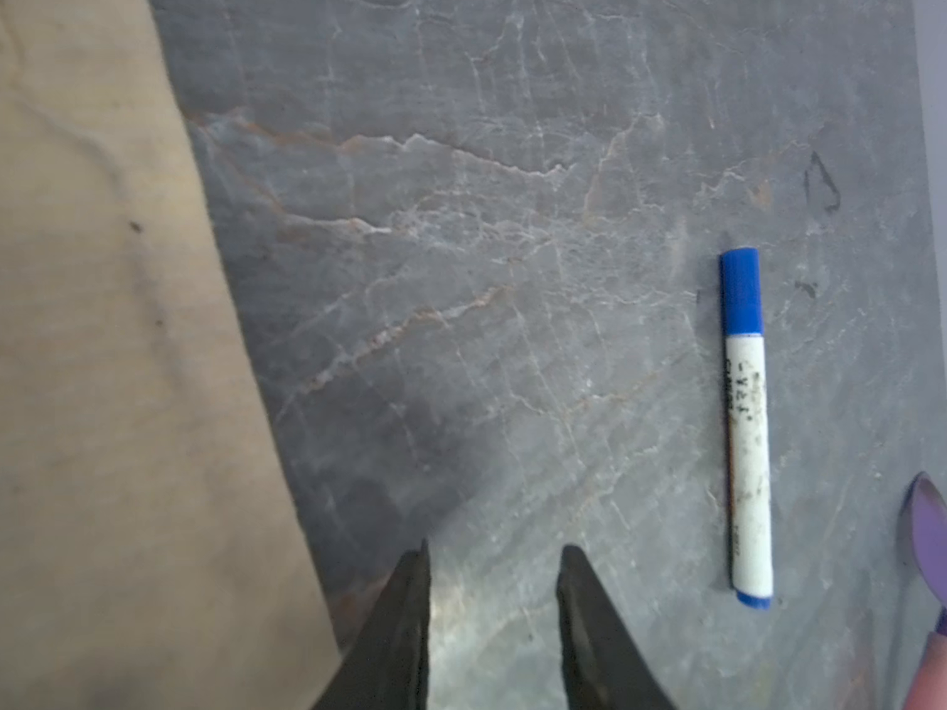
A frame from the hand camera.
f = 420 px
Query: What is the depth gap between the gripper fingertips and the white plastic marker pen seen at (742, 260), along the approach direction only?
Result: That'd be 110 mm.
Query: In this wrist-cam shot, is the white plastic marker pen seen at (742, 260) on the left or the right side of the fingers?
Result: Hmm, right.
